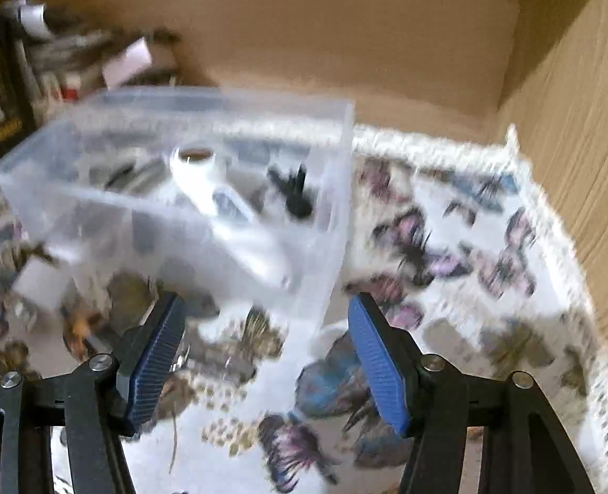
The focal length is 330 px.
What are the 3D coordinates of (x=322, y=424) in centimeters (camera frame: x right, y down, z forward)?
(1.2, 9.2, 15.0)

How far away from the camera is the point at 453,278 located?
22.3cm

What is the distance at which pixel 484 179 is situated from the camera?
307 millimetres

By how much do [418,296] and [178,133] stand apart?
0.299 meters

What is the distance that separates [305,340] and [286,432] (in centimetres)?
5.6

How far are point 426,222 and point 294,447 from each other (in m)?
0.202

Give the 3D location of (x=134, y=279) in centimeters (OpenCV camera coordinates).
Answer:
(-11.3, 2.4, 19.7)

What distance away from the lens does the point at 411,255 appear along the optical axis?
0.777 feet

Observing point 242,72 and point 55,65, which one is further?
point 242,72

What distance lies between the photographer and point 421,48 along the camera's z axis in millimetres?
317

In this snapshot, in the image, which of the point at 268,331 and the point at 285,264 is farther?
the point at 268,331

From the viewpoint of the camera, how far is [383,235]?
0.249 meters

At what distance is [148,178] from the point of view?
0.265 m

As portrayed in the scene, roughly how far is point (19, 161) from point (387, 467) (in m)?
0.322

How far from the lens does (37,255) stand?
0.194 m

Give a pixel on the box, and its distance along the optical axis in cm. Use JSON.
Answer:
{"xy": [115, 197], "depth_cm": 14.5}

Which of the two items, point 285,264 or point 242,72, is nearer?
point 285,264

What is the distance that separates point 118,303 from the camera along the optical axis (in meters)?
0.183
